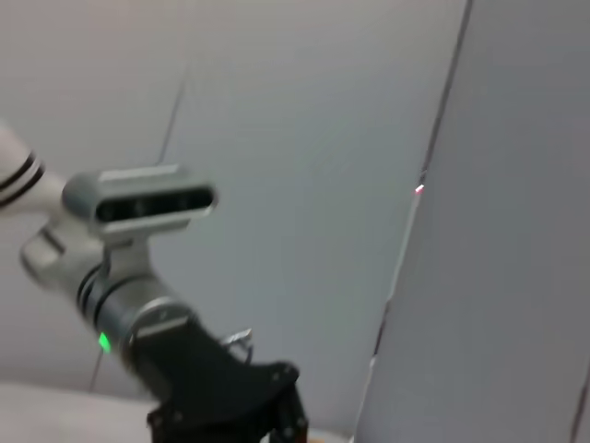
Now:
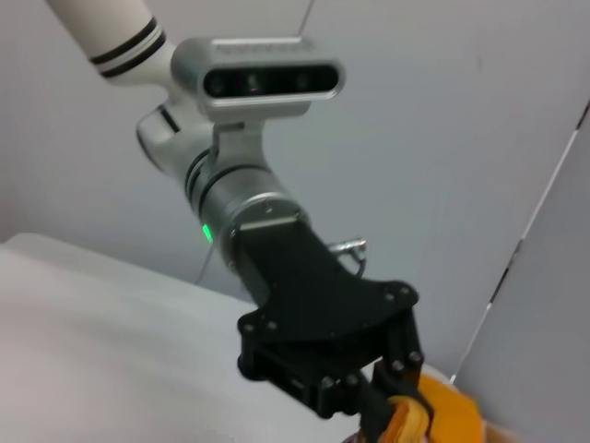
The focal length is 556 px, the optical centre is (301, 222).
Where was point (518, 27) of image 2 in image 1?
[354, 122]
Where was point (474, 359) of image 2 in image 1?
[365, 419]
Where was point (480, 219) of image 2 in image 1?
[350, 288]
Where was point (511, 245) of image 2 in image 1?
[380, 308]
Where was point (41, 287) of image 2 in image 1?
out of view
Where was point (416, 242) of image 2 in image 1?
[298, 317]
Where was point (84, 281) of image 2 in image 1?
out of view
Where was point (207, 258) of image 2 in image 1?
[95, 368]
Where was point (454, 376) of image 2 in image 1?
[352, 436]
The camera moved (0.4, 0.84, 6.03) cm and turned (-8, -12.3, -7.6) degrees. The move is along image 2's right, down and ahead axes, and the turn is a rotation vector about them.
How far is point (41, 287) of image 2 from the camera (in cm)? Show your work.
Match in image 1: out of view, so can't triangulate
Depth ≈ 56.9 cm
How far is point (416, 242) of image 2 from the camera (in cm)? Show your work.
Match in image 1: (298, 317)
Lens distortion: small
Without the rotation = (298, 317) rotated by (8, 12.3, 7.6) degrees = (411, 246)
Parallax in x = 411 − 416 = -5 px, too small to triangulate
Depth ≈ 82.8 cm
